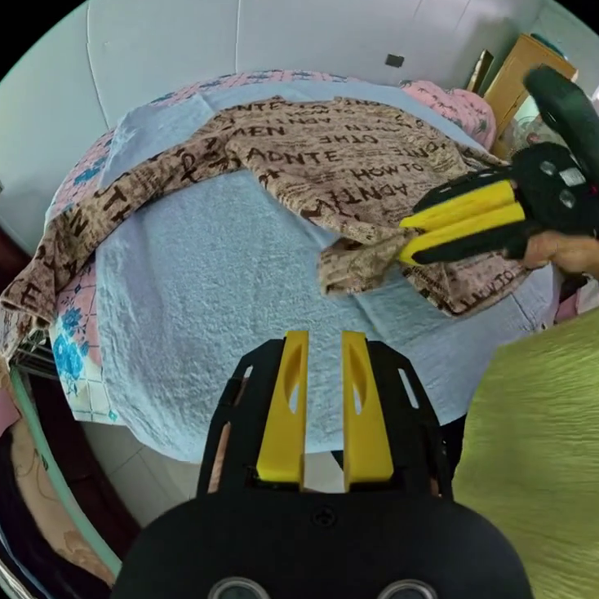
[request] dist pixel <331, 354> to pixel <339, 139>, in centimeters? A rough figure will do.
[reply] 52 centimeters
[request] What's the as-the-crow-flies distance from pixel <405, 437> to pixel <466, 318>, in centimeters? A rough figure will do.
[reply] 35 centimeters
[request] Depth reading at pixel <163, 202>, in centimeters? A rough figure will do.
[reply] 38 centimeters
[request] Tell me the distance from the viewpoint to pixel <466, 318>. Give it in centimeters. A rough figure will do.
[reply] 31 centimeters
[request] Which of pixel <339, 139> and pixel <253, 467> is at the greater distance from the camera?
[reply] pixel <339, 139>
